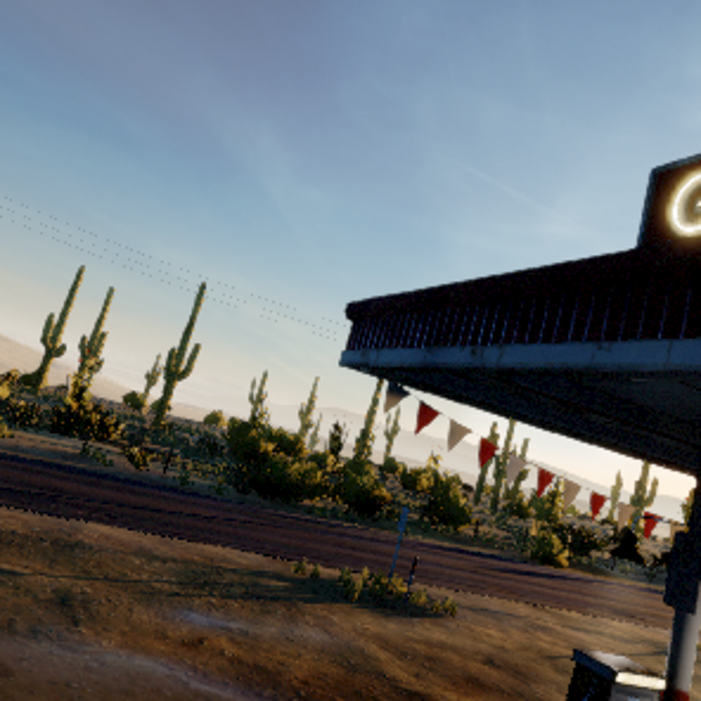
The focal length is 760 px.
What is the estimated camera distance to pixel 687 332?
433 centimetres

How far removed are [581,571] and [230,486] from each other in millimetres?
15113

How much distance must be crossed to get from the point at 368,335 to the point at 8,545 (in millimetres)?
7784

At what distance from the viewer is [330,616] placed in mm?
13884

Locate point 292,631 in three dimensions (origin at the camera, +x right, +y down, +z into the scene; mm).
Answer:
(-826, 4276, 12415)

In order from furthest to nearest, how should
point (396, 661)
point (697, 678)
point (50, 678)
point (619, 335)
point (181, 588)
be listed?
point (697, 678)
point (181, 588)
point (396, 661)
point (50, 678)
point (619, 335)

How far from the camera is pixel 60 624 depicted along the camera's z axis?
10.3 m

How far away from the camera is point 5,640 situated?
9341 millimetres

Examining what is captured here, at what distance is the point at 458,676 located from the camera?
1238cm

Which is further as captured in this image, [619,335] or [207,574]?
[207,574]

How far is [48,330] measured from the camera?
56305mm

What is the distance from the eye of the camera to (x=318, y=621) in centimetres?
1329

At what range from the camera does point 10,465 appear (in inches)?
842

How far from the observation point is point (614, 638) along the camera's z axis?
18574 mm

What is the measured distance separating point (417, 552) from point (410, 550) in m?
0.27

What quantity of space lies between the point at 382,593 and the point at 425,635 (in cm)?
185

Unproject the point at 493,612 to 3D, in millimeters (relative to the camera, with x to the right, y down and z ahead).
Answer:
(3362, 5862, 17802)

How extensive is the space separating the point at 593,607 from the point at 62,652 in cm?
1677

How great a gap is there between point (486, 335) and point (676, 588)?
4132 millimetres

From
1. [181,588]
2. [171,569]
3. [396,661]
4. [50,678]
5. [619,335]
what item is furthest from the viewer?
[171,569]

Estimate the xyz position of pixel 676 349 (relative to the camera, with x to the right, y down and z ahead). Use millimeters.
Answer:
(1935, -21, 4353)

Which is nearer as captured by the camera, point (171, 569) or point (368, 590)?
point (171, 569)
